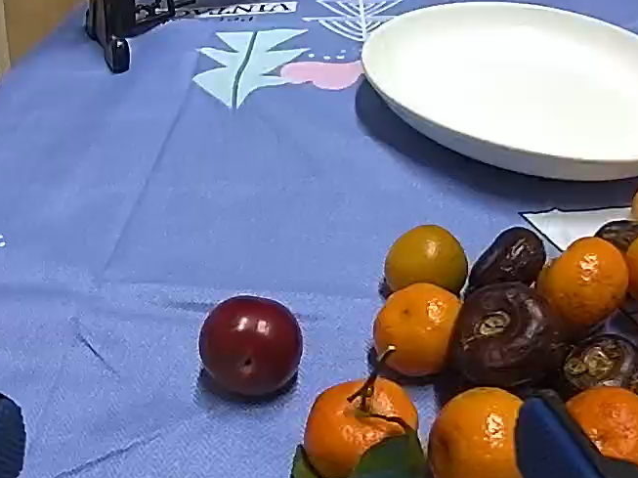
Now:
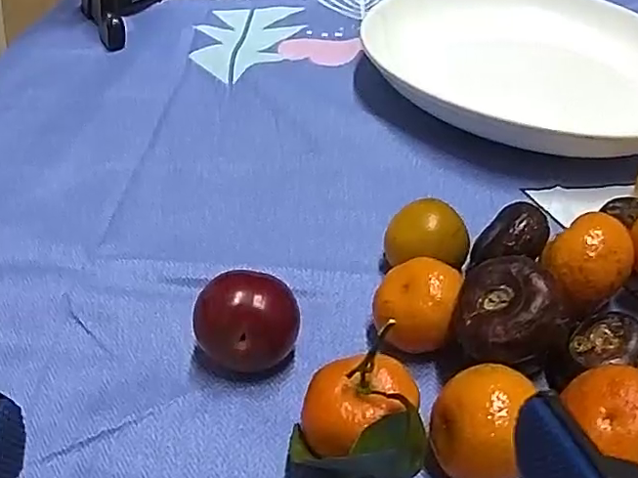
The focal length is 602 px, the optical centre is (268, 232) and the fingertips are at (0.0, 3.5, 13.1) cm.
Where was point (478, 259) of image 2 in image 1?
[475, 285]
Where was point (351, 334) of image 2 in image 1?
[352, 357]
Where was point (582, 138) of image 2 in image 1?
[580, 162]
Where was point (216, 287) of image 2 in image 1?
[221, 313]
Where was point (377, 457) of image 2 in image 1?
out of view
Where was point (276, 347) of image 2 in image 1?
[280, 371]
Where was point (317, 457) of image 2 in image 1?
out of view
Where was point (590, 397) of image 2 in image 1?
[583, 418]
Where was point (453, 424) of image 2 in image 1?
[451, 446]
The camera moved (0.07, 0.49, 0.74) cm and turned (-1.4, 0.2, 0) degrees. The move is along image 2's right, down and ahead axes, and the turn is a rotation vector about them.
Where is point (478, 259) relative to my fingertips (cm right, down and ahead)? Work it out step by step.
Match in image 1: (475, 285)
Lens distortion: too large to triangulate
Estimated depth ≈ 24.2 cm
Right of the camera ≈ 8.8 cm
Down from the camera ≈ 1.1 cm
Offset = (right, down, depth) - fingertips = (8.8, 1.1, 24.2) - (0.0, 3.5, 13.1) = (8.8, -2.4, 11.1) cm
Between the fingers? no
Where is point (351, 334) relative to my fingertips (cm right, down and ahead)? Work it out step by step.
Match in image 1: (352, 357)
Lens distortion: small
Corrected for the turn = (352, 357) rotated by (1.4, -0.2, 0) degrees = (349, 342)
Disparity in y = 342 - 334 = 8 px, too small to triangulate
Estimated depth ≈ 24.7 cm
Right of the camera = (x - centre x) × depth / focal length = (351 - 268) × 24.7 / 602 = 3.4 cm
Down from the camera = (y - centre y) × depth / focal length = (334 - 232) × 24.7 / 602 = 4.2 cm
Offset = (right, down, depth) - fingertips = (3.4, 4.2, 24.7) - (0.0, 3.5, 13.1) = (3.4, 0.7, 11.6) cm
Between the fingers? no
